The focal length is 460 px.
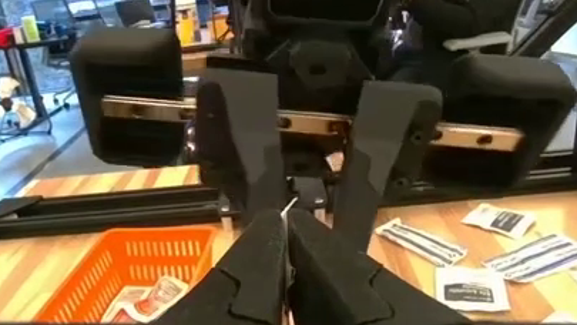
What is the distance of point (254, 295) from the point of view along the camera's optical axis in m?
0.07

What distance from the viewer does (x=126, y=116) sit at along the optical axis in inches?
6.74

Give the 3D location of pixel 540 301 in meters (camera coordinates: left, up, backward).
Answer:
(-0.204, -0.113, -0.397)

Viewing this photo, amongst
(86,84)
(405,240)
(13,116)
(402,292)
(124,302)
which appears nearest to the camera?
(402,292)

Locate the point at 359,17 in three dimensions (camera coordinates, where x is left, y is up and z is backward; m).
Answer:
(-0.026, 0.054, -0.175)

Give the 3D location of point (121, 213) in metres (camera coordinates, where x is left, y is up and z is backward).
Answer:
(0.213, -0.064, -0.571)

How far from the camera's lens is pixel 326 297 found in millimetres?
73

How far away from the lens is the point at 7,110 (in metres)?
3.92

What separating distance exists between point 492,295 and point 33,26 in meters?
4.76

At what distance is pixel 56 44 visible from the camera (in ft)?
13.37

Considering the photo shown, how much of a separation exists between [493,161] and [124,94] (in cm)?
14.4

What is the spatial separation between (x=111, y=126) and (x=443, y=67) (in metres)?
1.83

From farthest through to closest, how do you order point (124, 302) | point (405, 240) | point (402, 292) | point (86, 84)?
1. point (405, 240)
2. point (124, 302)
3. point (86, 84)
4. point (402, 292)

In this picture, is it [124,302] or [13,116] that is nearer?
[124,302]

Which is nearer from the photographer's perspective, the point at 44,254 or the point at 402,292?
the point at 402,292

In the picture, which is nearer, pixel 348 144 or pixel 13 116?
pixel 348 144

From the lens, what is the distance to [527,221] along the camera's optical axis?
1.657 feet

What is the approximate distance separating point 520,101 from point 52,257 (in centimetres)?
52.2

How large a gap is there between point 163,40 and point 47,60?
15.427 feet

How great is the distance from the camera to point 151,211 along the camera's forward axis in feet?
1.88

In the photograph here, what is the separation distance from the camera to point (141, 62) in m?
0.16

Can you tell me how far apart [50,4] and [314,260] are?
15.974ft

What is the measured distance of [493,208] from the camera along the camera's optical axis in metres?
0.54
